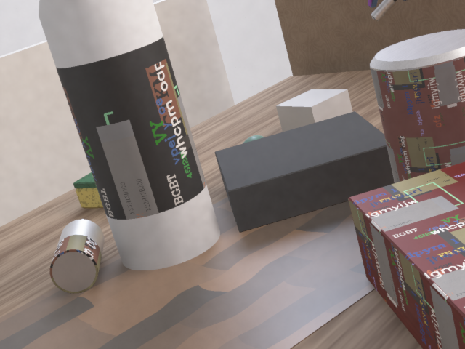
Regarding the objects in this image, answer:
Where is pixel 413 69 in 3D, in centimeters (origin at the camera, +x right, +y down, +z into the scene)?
(10.4, -6.0, 44.2)

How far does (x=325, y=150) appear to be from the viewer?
581 millimetres

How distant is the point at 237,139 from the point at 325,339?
43.2 cm

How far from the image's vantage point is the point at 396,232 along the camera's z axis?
0.37 meters

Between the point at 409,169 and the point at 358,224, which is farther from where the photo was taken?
the point at 409,169

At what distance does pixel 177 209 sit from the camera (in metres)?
0.53

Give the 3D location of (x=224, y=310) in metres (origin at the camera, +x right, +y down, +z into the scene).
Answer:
(-0.004, 0.080, 0.455)

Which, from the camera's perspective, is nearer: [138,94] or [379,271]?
[379,271]

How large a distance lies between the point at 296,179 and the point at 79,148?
1.523ft

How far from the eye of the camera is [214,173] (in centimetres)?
71.8

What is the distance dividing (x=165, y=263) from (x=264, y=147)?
14.6 cm

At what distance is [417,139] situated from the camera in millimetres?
458

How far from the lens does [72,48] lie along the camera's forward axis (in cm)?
49.4

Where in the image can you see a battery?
[78, 257]

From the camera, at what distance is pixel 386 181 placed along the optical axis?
0.56 meters

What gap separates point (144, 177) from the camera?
51.8 cm

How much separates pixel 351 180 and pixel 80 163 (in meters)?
0.48

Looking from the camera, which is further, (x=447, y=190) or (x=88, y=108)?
(x=88, y=108)
